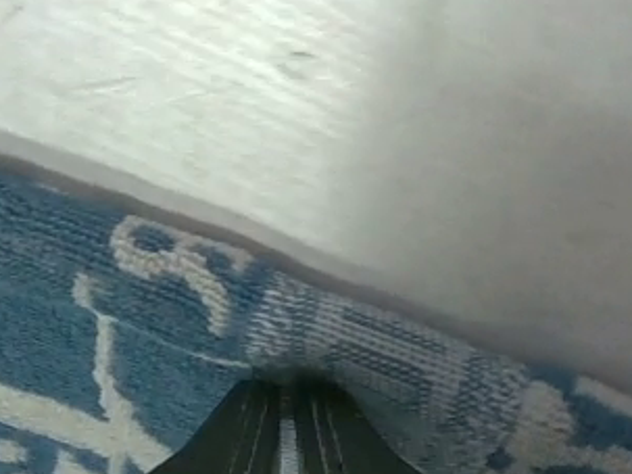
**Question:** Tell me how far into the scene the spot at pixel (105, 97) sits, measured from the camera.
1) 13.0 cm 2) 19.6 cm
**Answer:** 1

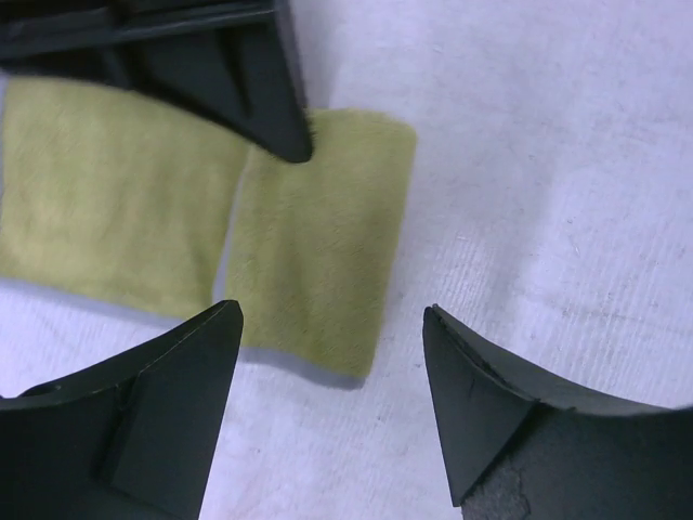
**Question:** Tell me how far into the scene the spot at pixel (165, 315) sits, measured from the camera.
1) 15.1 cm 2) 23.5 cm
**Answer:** 2

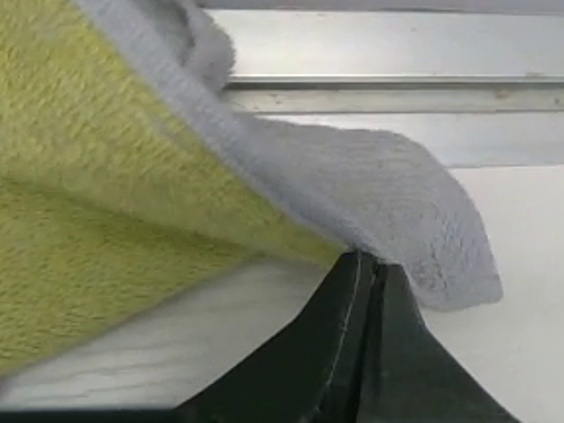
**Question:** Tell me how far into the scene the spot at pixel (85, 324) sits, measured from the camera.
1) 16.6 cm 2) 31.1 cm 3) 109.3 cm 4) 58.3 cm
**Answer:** 1

